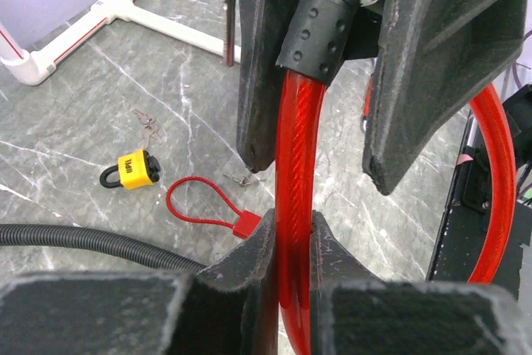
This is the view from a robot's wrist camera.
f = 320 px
need width of the yellow padlock at (137, 168)
The real width of the yellow padlock at (137, 168) is roughly 5cm.
distance from camera to the grey hose at (103, 242)?
The estimated depth of the grey hose at (103, 242) from the camera is 36cm.
Please tell me the depth of the yellow padlock at (137, 168) as seen from the camera.
The picture puts the yellow padlock at (137, 168) at a depth of 41cm.
What's the real length of the yellow padlock at (137, 168), longest dimension?
The object referred to as the yellow padlock at (137, 168) is roughly 8cm long.
For the log: distance between the grey hose at (103, 242) and the yellow padlock at (137, 168)?
The real-world distance between the grey hose at (103, 242) and the yellow padlock at (137, 168) is approximately 10cm.
